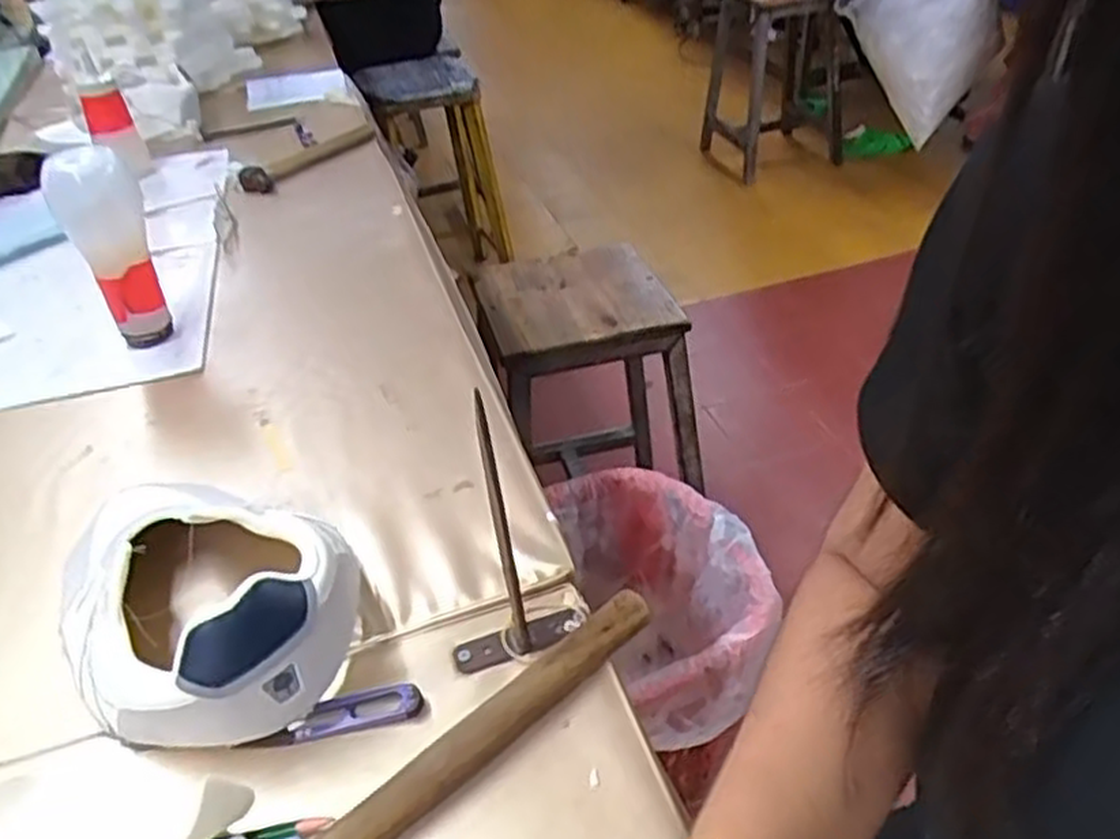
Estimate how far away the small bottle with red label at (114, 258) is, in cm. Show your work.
Edges: (64, 149), (169, 336)
Actual size: about 19.0 cm
Size in the image = sqrt((169 - 64)^2 + (336 - 149)^2) = 214 px
Focal length: about 870 px
Depth = focal length * actual size / size in the image = 870 * 19.0 / 214 = 77.2 cm
